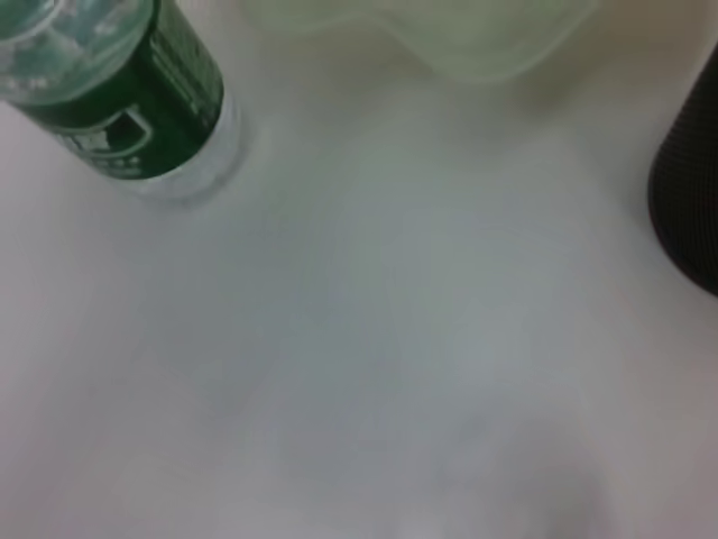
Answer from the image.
(1) What's the depth of point column 514, row 264 in this frame? A rough figure will do.
Solution: about 24 centimetres
(2) Could you check if point column 625, row 307 is closer to the camera than 10 centimetres?
Solution: no
(3) Please determine how far apart point column 301, row 44 and point column 222, row 92 are. A rough figure will do.
Solution: about 5 centimetres
(4) What's the range from the camera to point column 572, row 372? A rough figure will do.
Solution: about 23 centimetres
(5) Which is farther away in this picture, point column 222, row 92 or point column 301, row 44?
Solution: point column 301, row 44
